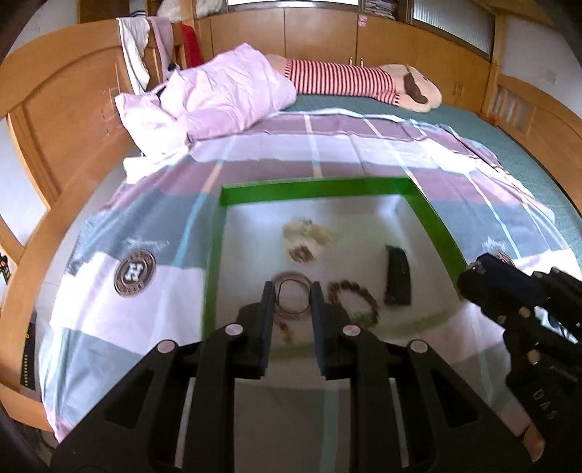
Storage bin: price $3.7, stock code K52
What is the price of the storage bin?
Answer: $3.7
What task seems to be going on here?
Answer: A gripper seems to be reaching to pick something from, or place something in, an open box.
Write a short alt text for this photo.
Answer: Black gripper fingers reach towards an open, green-rimmed box of small items on a striped bedsheet.
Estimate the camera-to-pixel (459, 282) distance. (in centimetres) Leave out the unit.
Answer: 10.3
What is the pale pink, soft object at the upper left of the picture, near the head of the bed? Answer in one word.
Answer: Pillow
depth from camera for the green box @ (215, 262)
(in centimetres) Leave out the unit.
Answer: 22.2
